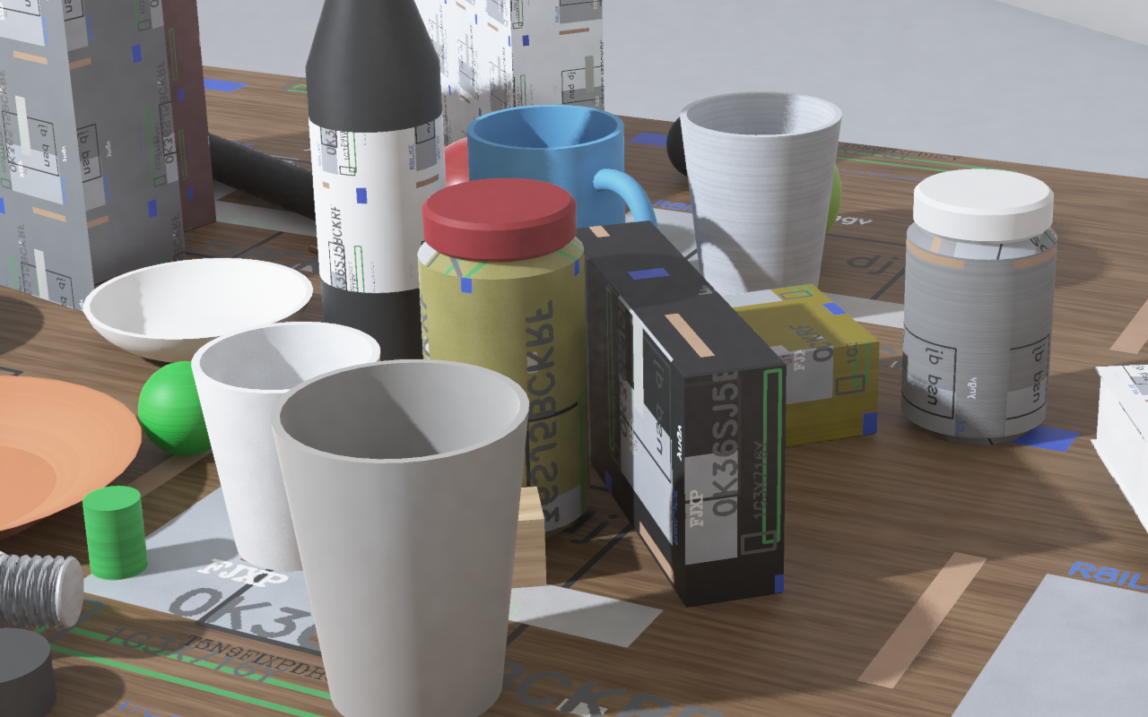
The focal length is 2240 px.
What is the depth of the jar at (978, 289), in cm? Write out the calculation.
Physical size ≈ 11.5 cm
Opposite edges: (971, 443), (985, 170)
Apparent size = √((985 - 971)² + (443 - 170)²) = 273 px
Distance from the camera = focal length · physical size / apparent size = 2240 · 11.5 / 273 = 94.4 cm
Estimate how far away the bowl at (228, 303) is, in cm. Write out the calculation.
Physical size ≈ 10.4 cm
Opposite edges: (93, 326), (312, 289)
Apparent size = √((312 - 93)² + (326 - 289)²) = 222 px
Distance from the camera = focal length · physical size / apparent size = 2240 · 10.4 / 222 = 104.9 cm
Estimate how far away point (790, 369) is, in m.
0.93
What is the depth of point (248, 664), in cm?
78.6
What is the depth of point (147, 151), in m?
1.10
